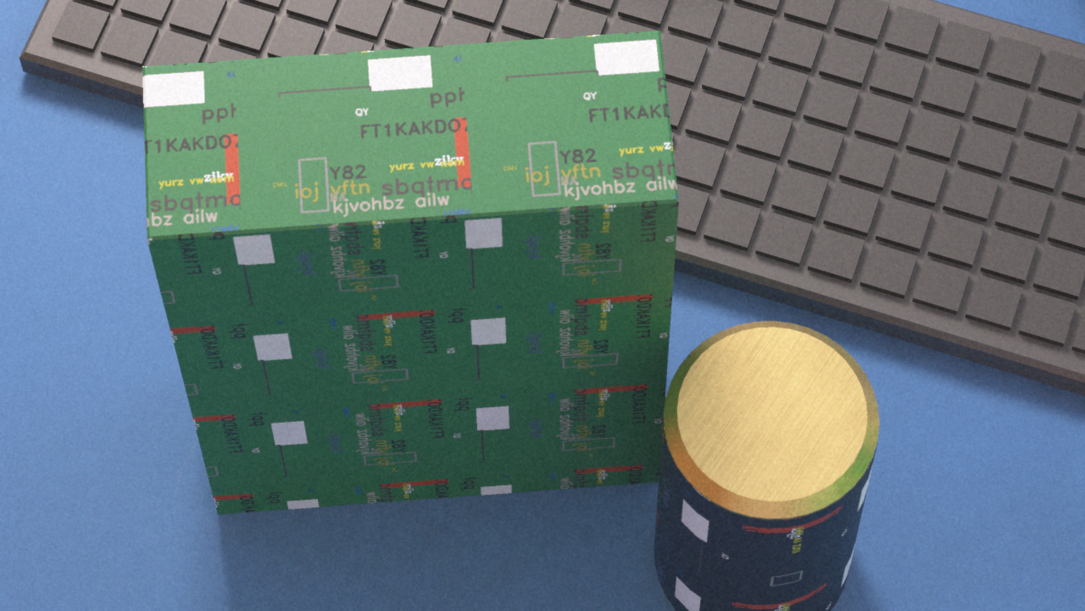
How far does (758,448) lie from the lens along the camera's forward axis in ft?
3.208

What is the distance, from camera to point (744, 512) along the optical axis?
3.190 ft

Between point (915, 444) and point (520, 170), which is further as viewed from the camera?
point (915, 444)

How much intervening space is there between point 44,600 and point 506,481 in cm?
16.1

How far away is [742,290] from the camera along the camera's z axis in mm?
1134

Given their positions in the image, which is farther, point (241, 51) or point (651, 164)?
point (241, 51)

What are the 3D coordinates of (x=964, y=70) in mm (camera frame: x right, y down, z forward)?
(151, -84, 1159)

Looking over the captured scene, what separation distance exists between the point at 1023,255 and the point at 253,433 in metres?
0.279

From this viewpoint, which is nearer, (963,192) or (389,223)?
(389,223)

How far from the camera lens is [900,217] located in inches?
44.47

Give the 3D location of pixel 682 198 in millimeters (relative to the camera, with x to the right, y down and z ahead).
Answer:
(49, -38, 1133)

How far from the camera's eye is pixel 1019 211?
3.708ft

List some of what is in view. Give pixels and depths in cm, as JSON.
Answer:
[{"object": "box", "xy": [417, 266], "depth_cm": 94.2}]

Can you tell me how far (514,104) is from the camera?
931 mm

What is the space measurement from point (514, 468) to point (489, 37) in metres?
0.172

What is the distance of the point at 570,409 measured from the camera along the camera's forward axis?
1043 mm

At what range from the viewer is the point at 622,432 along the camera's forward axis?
1.063 metres

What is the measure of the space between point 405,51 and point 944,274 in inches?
10.34
